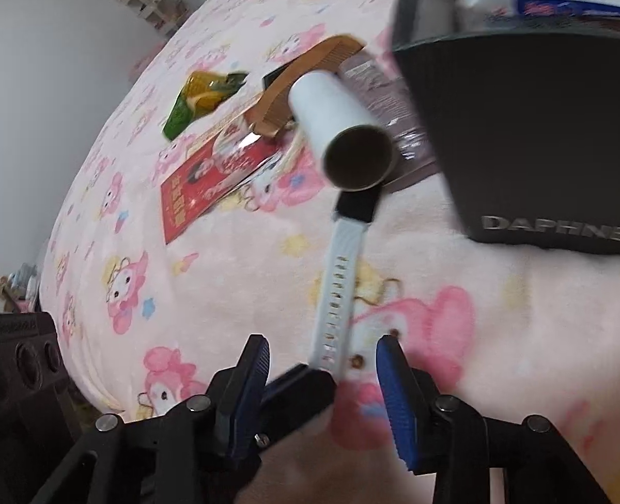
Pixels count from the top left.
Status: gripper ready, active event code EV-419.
How much more remote from the camera is pixel 167,333 than the blanket at pixel 507,320? Answer in a sentence.
=> The extra depth of pixel 167,333 over the blanket at pixel 507,320 is 0.112 metres.
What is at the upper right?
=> It is a dark box with lettering on its side.
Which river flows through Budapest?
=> The Danube flows through Budapest.
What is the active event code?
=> The active event code is EV-419.
how far away is the black box at pixel 559,155 from the camera in this shot
Answer in a sentence.
=> The depth of the black box at pixel 559,155 is 0.072 metres.
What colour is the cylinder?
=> The cylinder is white on the outside.
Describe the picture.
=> A black gripper reaches over a cartoon-patterned pink cloth holding a white cylinder, a pale strap with holes, a brown comb, a red packet and a dark container.
